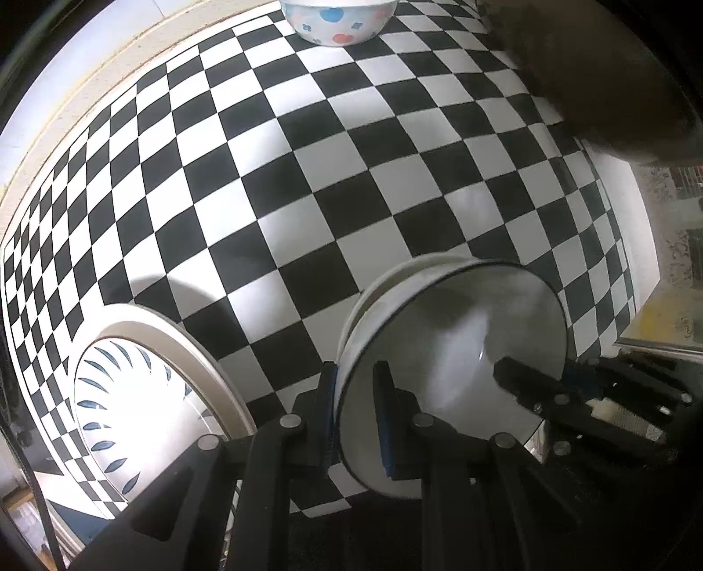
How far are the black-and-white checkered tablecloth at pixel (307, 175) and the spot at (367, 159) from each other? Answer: about 4.5 cm
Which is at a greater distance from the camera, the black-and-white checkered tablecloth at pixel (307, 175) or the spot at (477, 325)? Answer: the black-and-white checkered tablecloth at pixel (307, 175)
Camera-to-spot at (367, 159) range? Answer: about 17.5 cm
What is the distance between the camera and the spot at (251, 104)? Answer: about 16.8 cm
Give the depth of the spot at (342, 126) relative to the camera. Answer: about 17.3 cm
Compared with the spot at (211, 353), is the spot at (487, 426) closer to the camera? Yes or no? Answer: yes
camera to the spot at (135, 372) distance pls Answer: about 14.8 cm
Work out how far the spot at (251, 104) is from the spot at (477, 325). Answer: about 23.4 cm
